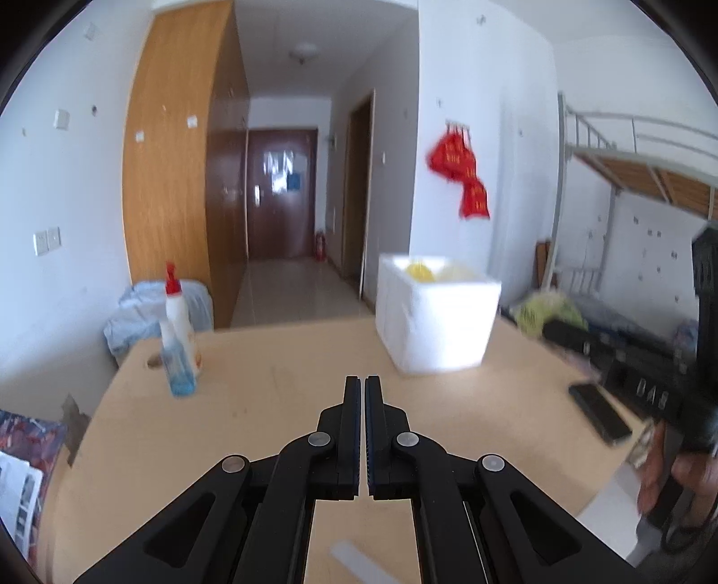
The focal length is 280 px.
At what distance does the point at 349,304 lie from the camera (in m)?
2.607

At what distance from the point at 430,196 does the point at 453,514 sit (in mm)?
1807

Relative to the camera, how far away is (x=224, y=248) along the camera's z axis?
2.003m

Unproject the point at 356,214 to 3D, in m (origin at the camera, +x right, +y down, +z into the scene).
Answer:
(-0.045, -1.067, 2.867)

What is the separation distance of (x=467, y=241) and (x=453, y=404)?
5.606ft

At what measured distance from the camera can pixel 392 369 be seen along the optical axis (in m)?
0.474

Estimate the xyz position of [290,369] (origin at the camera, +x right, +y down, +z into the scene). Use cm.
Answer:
(-12.2, 9.8, 46.2)

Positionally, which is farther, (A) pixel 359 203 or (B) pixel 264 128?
(B) pixel 264 128

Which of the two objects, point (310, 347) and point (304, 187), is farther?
point (304, 187)

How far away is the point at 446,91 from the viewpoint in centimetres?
132.2

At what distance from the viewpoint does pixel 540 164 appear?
1756 mm

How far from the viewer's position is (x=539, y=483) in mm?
244

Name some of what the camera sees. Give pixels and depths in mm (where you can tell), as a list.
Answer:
- tissue pack (545, 312): 155 mm
- pale flat strip (359, 562)

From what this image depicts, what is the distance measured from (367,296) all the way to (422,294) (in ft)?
7.107

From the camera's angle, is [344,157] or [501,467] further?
[344,157]

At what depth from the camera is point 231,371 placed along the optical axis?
1.436 feet

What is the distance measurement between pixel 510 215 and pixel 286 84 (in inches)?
122.08

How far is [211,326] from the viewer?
4.876 ft
